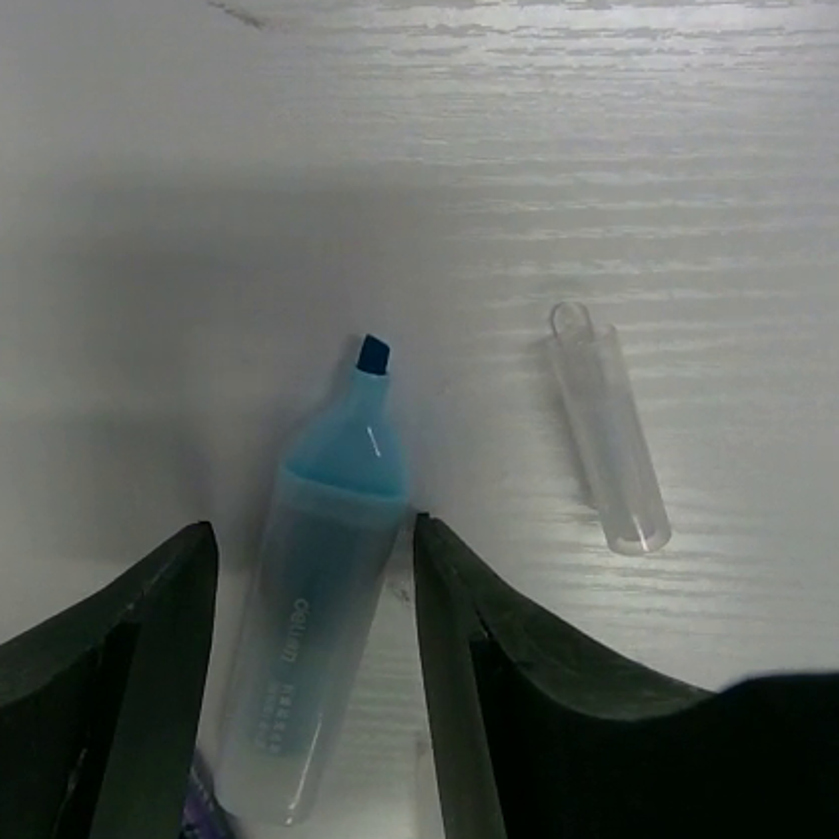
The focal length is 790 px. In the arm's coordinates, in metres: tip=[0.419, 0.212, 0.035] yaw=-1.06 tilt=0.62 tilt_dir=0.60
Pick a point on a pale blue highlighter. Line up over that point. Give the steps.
Pale blue highlighter: at (340, 504)
Going straight down, the gripper lands at: (313, 537)
Offset right in the image ≈ 0.005 m
Offset up in the image ≈ 0.009 m
Image right, in the arm's axes = (cos(yaw), sin(yaw)) = (cos(-1.06), sin(-1.06)) = (0.489, -0.872)
Image up, in the arm's axes = (-sin(yaw), cos(yaw)) = (0.872, 0.489)
Move = offset right * image right + offset up * image up = 0.005 * (0.489, -0.872) + 0.009 * (0.872, 0.489) = (0.010, 0.000) m
Goal = tip + move = (0.419, 0.212) + (0.010, 0.000) = (0.429, 0.212) m
Distance to move = sqrt(0.010^2 + 0.000^2) = 0.010 m
Lined up before moving (within 0.02 m)? 0.010 < 0.02, so yes
